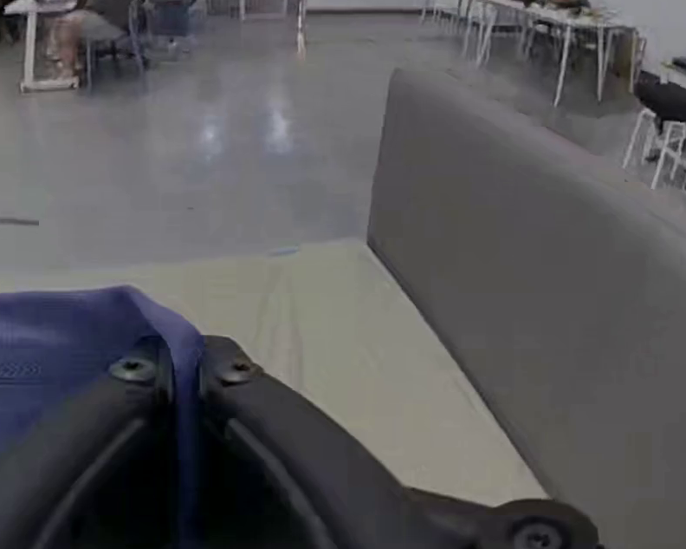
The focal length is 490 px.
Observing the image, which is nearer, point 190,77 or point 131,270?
point 131,270

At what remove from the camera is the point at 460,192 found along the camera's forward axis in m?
0.960

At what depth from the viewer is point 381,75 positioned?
4415mm

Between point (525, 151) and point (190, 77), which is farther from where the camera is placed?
point (190, 77)

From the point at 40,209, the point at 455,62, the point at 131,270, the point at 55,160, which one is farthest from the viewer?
the point at 455,62

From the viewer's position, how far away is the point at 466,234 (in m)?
0.967

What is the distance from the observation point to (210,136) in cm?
297.9

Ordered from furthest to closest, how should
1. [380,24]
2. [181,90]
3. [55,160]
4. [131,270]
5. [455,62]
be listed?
1. [380,24]
2. [455,62]
3. [181,90]
4. [55,160]
5. [131,270]

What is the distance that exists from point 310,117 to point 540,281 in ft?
9.491

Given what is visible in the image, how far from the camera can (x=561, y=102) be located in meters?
4.256

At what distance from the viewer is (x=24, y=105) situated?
9.916ft

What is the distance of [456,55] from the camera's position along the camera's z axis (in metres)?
5.249

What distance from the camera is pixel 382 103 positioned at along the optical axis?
3.793 metres

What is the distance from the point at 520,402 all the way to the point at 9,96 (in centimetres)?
404.9

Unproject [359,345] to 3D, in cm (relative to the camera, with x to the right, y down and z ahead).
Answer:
(4.0, 15.3, 108.2)

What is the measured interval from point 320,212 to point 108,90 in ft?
7.693

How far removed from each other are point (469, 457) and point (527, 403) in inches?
5.39

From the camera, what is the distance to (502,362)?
92.1 centimetres

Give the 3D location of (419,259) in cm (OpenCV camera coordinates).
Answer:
(17.5, -2.8, 114.0)

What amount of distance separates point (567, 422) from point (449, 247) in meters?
0.426

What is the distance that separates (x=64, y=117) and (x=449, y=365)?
10.272 feet

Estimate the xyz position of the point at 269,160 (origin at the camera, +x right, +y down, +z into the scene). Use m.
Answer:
(-0.419, -0.662, 2.804)

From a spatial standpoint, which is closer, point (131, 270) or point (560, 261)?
point (560, 261)
